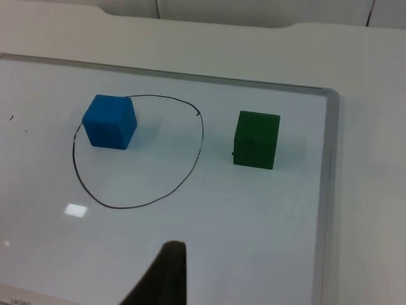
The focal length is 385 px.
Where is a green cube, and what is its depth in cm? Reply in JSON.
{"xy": [255, 139], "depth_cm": 44.5}
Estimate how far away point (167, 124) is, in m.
0.541
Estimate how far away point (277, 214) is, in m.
0.434
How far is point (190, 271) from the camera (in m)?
0.395
